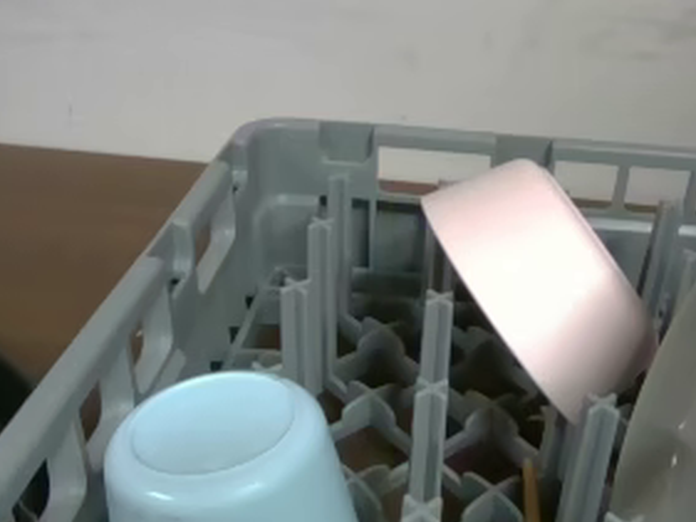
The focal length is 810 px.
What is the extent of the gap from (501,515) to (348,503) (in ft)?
0.334

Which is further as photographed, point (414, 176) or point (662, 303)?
point (414, 176)

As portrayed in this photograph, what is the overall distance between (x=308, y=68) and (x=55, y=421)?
413 millimetres

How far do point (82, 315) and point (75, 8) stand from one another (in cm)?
26.9

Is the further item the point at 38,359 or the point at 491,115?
the point at 491,115

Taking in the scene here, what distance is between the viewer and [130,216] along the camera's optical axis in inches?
22.06

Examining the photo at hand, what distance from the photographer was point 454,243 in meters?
0.292

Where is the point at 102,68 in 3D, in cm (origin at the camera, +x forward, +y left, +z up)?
(62.4, 18.1, 14.4)

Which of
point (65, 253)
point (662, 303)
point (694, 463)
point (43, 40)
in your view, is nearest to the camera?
point (694, 463)

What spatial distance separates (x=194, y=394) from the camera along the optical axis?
223 mm

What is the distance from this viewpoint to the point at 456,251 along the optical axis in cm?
29.1

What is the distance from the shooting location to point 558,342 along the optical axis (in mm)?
282

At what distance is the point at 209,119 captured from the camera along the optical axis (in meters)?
0.628

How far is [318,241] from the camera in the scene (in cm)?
38.2

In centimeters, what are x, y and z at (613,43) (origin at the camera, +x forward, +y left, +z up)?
(54.3, -18.4, 15.1)

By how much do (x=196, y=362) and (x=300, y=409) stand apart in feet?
0.463

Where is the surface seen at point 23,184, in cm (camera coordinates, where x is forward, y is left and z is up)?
(60.2, 23.1, 5.5)

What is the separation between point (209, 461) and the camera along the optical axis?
198 millimetres

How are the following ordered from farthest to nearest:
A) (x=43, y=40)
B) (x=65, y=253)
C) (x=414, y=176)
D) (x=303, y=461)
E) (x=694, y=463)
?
(x=43, y=40), (x=65, y=253), (x=414, y=176), (x=694, y=463), (x=303, y=461)

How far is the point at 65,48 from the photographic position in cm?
62.3

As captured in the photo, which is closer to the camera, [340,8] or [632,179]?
[632,179]

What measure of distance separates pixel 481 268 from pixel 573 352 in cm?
4.5

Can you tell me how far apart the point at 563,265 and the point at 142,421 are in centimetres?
15.8
